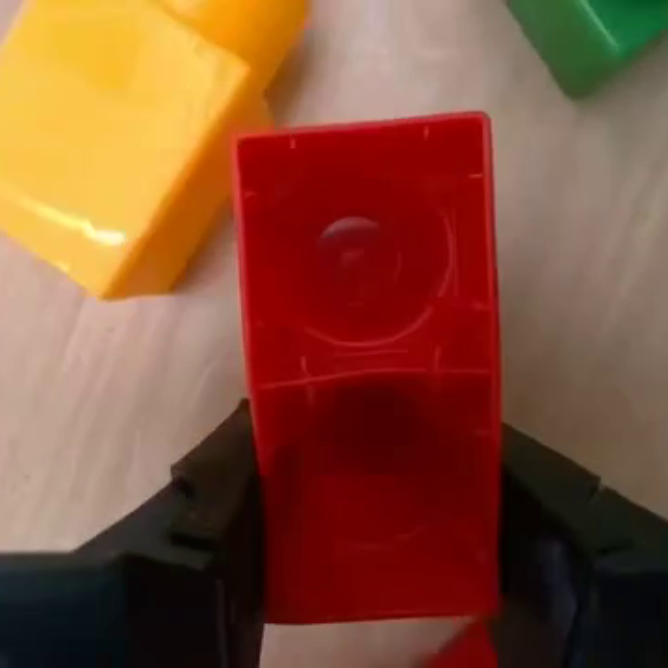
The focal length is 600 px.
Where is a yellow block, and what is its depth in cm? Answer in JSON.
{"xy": [99, 151], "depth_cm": 8.3}
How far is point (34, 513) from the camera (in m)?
0.12
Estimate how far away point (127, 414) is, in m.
0.12
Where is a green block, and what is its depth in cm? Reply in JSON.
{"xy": [602, 38], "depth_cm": 8.9}
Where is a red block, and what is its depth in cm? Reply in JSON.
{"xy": [359, 334], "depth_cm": 7.4}
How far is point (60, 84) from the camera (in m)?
0.08
